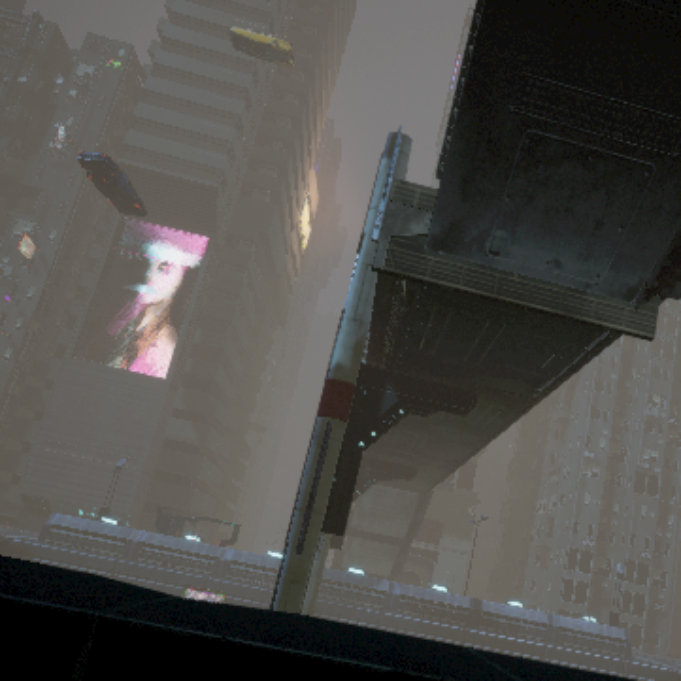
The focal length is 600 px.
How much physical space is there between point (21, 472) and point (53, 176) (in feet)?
93.3

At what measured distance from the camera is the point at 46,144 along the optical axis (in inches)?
2639

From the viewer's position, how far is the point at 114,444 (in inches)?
2156

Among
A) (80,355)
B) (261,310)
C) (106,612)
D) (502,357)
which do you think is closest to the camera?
(106,612)

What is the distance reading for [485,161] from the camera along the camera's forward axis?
1055 cm

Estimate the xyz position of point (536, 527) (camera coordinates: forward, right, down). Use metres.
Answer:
(64.35, 22.54, 21.36)

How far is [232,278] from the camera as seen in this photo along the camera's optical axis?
2514 inches

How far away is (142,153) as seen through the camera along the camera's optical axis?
61628 millimetres

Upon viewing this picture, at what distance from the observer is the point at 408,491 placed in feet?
134

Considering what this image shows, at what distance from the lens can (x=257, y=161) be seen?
6914cm

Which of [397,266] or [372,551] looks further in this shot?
[372,551]

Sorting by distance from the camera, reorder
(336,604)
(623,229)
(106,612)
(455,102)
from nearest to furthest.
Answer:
(106,612), (623,229), (455,102), (336,604)

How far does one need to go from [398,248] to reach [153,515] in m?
50.3

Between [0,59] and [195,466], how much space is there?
1772 inches

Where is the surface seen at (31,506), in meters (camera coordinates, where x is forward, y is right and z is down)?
(53.64, -25.83, 14.50)

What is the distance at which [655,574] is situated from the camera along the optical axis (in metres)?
54.3

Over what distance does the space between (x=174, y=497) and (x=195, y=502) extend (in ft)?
6.90

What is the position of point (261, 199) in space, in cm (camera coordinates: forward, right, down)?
(6765, -756, -1390)

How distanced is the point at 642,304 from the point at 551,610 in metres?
51.8

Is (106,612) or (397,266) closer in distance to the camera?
(106,612)

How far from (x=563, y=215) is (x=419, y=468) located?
22.2m

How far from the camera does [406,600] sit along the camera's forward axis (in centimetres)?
3990

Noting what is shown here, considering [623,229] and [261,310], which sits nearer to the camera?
[623,229]
